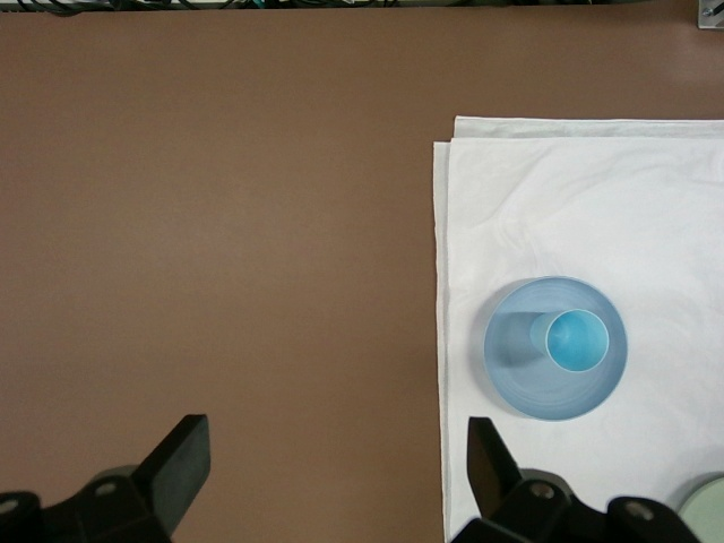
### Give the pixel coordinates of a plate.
(519, 377)

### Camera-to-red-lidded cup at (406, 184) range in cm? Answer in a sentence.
I don't see the red-lidded cup anywhere in the frame.

